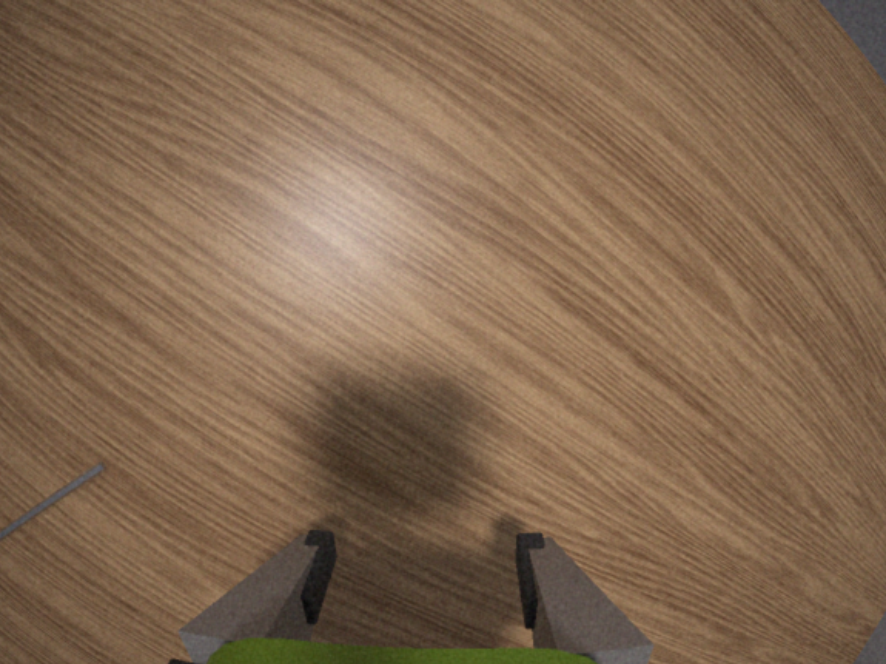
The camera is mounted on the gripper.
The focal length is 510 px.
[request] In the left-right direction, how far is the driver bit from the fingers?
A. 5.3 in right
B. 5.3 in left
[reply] B
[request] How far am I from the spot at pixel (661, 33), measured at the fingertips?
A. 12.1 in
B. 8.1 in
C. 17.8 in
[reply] B
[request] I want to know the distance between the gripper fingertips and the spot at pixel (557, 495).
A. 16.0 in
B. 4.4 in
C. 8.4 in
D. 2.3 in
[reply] D
